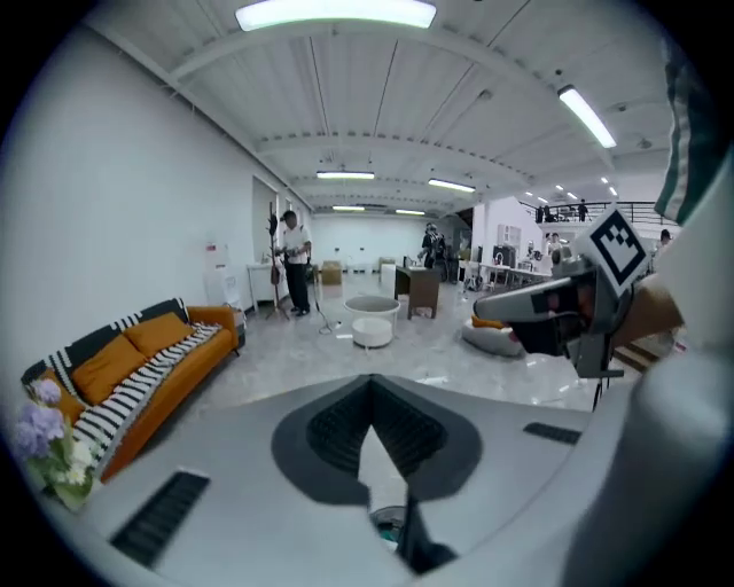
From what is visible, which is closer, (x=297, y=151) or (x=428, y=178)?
(x=297, y=151)

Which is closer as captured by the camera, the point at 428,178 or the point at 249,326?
the point at 249,326

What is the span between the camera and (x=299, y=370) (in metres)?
1.390

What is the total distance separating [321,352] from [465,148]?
3.769m

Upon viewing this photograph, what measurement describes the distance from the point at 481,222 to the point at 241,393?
6595 millimetres

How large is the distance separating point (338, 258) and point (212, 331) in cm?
488.5

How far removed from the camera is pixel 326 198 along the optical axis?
5287 mm

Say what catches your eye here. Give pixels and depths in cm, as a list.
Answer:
- person [295, 263]: 246.8 cm

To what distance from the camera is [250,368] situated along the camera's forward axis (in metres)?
1.334

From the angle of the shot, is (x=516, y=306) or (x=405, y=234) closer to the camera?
(x=516, y=306)

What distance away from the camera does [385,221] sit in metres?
5.587

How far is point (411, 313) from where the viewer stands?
2524 millimetres

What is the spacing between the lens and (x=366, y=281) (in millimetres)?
5352

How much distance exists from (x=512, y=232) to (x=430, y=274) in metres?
5.218

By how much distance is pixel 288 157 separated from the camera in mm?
2682

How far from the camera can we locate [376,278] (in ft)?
19.425

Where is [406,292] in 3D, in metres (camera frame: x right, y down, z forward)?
(0.700, 0.001, 3.074)

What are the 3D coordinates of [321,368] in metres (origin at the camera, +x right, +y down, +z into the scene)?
(-0.407, 0.674, 1.444)
